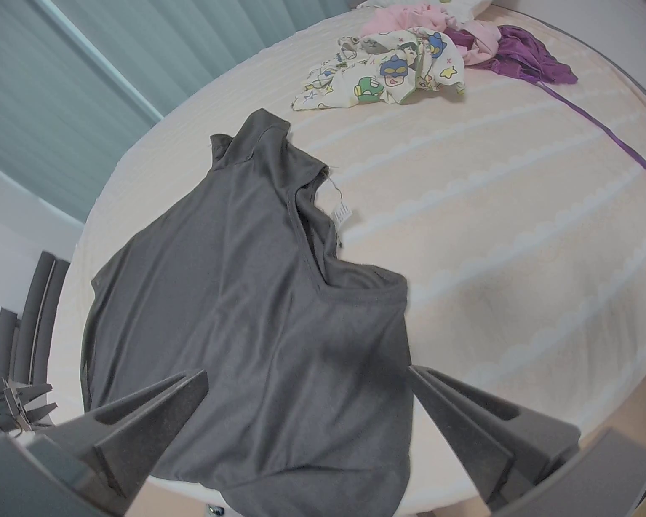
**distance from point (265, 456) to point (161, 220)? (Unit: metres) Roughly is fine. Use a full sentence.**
The 3D distance between point (265, 456) and point (161, 220) comes to 0.41 meters.

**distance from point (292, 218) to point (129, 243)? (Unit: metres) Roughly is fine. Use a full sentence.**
The 3D distance between point (292, 218) and point (129, 243) comes to 0.41 meters.

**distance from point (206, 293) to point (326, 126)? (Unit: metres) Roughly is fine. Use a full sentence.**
The 3D distance between point (206, 293) and point (326, 126) comes to 0.29 meters.

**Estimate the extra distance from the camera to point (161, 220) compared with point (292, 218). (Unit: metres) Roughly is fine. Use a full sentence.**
Taking point (292, 218) as the reference, point (161, 220) is farther away by 0.12 meters.

